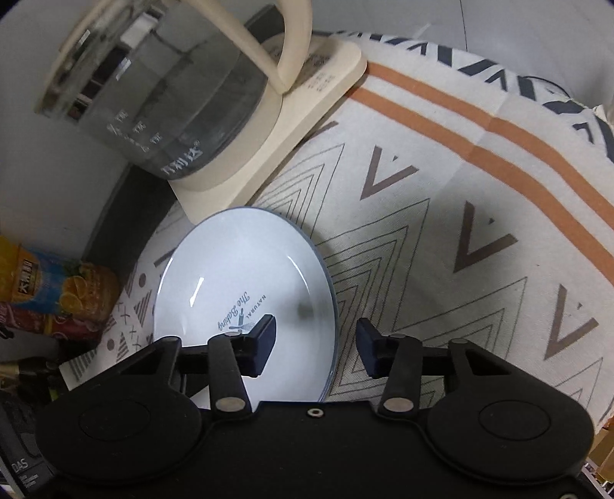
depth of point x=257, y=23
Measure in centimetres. 26.4 centimetres
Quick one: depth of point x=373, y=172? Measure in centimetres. 18.7 centimetres
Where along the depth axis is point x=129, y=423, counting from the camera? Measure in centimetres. 4.3 centimetres
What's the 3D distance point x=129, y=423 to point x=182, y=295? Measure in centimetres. 18.8 centimetres
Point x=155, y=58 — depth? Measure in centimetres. 12.0 centimetres
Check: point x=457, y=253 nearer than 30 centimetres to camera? Yep
